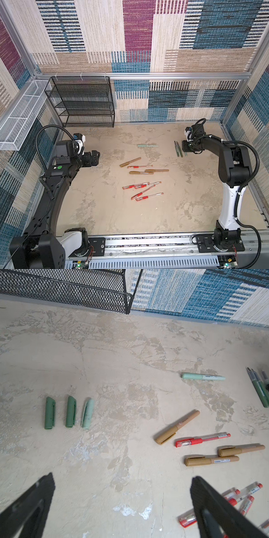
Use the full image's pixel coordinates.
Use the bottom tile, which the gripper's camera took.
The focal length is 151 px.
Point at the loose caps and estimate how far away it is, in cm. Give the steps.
Pixel: (70, 412)
Edges: (70, 427), (72, 396)
Apparent size = √((72 - 70)² + (427 - 396)²) = 31 px
Physical size ≈ 5.7 cm
Depth = focal length × physical size / apparent size = 151 × 5.7 / 31 = 27.8 cm
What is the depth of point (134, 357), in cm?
38.9
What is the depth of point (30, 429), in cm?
27.4
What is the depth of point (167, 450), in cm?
31.7
